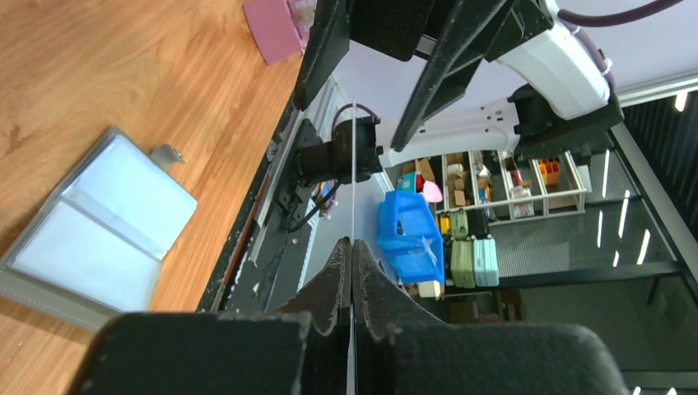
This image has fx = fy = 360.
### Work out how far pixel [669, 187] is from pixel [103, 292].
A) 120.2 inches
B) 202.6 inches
B) 202.6 inches

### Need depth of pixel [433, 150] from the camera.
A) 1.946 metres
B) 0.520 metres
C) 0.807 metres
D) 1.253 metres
B) 0.520 metres

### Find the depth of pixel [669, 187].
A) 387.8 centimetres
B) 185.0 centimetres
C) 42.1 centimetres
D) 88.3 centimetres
A) 387.8 centimetres

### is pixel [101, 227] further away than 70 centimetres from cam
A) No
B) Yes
A) No

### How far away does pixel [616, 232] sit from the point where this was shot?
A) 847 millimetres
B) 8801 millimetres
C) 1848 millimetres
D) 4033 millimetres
D) 4033 millimetres

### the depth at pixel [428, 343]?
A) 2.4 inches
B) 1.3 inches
B) 1.3 inches

